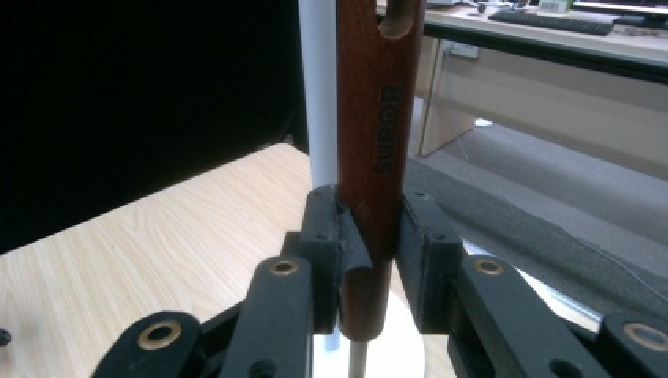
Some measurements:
Input: Estimate the camera's range to the spot at pixel 648,136. In meters, please. Round it. Tell me briefly.
Output: 1.2 m, roughly.
Input: Estimate the real-world distance between the spot at pixel 624,196 and the spot at pixel 427,125. In meters, please. Round it. Tell me briefly.
Output: Straight line: 1.0 m.
Input: How far apart, point to point, are the spot at pixel 301,115 and the spot at pixel 334,340, in meters? Round it. Tell me briefly.
Output: Best guess: 1.3 m.
Input: What depth would a depth sensor at the camera report for the spot at pixel 289,41, in meters? Round it. Answer in a sentence.
Output: It's roughly 1.3 m from the lens.
Input: Between the spot at pixel 624,196 and the spot at pixel 408,87, which is further from where the shot was taken? Answer in a sentence.
Output: I think the spot at pixel 624,196.
